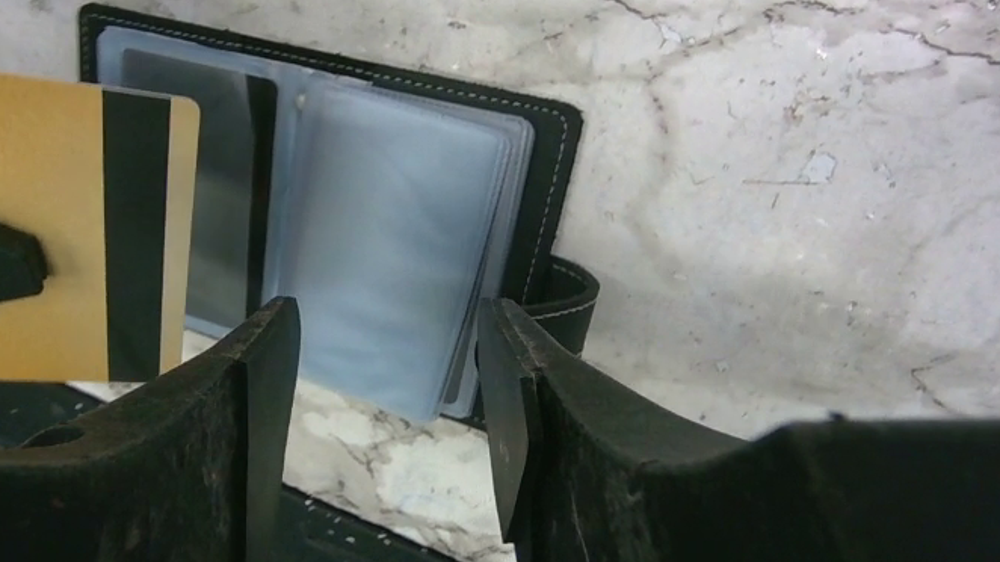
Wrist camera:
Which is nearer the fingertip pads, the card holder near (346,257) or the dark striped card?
the card holder
